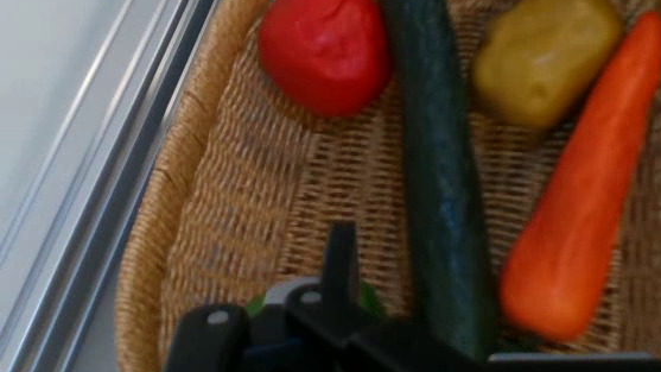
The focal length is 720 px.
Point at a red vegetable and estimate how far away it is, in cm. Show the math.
Pixel: (322, 43)
Edges: (280, 88), (375, 4)
Size in the image = √((375 - 280)² + (88 - 4)²) = 127 px
True size ≈ 6.8 cm
Depth = focal length · true size / size in the image = 720 · 6.8 / 127 = 38.6 cm
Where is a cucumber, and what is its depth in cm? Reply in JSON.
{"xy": [426, 127], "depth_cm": 33.7}
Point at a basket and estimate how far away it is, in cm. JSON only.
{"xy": [226, 189], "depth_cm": 37.6}
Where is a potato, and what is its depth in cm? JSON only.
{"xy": [546, 54], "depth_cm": 34.9}
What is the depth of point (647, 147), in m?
0.362
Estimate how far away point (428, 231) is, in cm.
32.3
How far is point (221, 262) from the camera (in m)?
0.362
